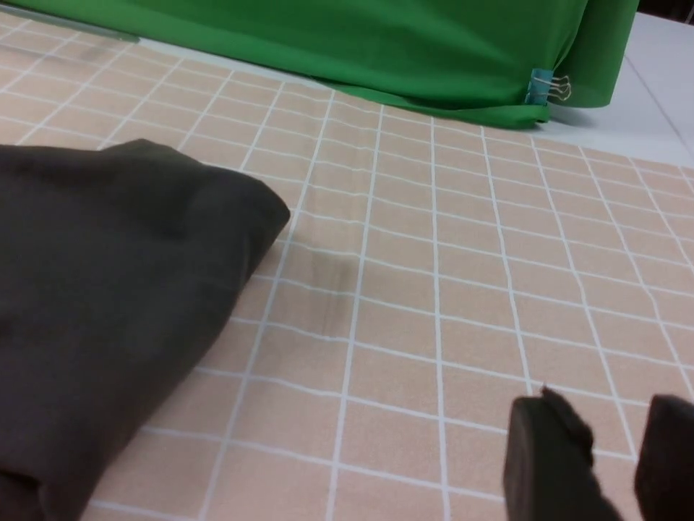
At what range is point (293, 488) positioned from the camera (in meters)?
0.261

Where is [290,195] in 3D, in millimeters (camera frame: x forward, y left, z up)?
(433, 37, 43)

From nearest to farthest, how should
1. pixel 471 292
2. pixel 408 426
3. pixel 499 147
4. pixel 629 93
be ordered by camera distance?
pixel 408 426
pixel 471 292
pixel 499 147
pixel 629 93

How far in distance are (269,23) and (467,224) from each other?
1.010 feet

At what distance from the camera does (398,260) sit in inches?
15.78

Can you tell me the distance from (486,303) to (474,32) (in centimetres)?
32.4

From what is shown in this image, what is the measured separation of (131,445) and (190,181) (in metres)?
0.141

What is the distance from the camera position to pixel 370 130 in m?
0.541

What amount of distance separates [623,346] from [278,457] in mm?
218

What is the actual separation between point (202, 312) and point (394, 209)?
188 mm

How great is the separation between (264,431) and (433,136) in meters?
0.349

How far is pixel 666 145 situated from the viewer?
0.648 metres

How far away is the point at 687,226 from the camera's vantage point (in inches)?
20.40

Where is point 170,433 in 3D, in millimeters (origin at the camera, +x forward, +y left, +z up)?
(270, 72, -71)

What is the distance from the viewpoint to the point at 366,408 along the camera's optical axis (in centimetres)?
30.1

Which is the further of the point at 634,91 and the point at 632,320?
the point at 634,91

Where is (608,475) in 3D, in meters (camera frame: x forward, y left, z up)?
(0.296, -0.119, -0.098)

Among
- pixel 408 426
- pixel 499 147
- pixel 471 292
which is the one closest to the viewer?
pixel 408 426

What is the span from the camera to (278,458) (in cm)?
27.0

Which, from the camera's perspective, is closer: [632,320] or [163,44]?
[632,320]

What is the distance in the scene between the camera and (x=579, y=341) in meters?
0.372

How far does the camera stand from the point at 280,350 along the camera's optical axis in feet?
1.050

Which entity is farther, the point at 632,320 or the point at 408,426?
the point at 632,320
